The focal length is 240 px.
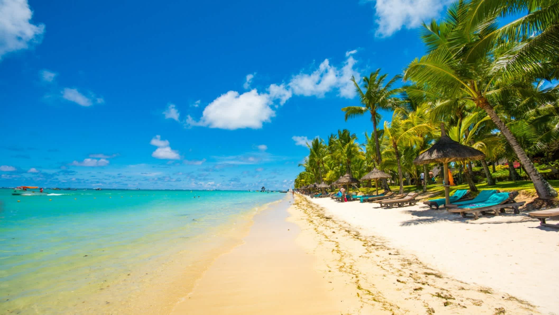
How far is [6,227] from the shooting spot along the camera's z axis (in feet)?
38.8

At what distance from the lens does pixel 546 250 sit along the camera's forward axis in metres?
4.11

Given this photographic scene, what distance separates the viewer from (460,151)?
8688 millimetres

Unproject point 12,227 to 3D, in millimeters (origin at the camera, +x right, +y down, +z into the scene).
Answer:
(-13065, 3405, 11836)

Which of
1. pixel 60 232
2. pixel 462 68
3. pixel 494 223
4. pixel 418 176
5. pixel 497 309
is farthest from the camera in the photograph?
pixel 418 176

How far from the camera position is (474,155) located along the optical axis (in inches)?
340

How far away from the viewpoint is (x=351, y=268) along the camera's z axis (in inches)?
171

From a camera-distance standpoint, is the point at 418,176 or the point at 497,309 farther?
the point at 418,176

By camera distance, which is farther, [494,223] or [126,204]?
[126,204]

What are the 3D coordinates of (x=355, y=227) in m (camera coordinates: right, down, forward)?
(2.62, 2.42, 8.40)

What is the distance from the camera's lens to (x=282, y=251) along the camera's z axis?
238 inches

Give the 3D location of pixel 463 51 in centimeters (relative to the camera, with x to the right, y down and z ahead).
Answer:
(703, -404, 926)

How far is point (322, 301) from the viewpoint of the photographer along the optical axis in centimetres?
321

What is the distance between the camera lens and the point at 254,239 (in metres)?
7.83

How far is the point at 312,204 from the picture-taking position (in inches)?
877

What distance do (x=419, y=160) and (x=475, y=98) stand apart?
111 inches

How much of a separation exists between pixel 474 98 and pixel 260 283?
31.5 ft

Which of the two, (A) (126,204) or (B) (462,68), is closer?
(B) (462,68)

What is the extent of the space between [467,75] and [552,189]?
169 inches

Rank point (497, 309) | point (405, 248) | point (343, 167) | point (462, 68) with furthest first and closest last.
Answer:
point (343, 167) > point (462, 68) > point (405, 248) > point (497, 309)

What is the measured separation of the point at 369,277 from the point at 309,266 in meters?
1.24

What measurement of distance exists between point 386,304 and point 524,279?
198 centimetres

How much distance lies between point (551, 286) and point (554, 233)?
2.97 m
